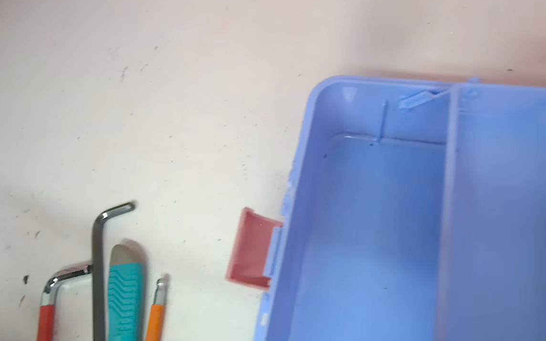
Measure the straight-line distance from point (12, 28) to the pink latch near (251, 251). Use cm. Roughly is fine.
54

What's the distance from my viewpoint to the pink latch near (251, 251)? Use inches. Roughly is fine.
9

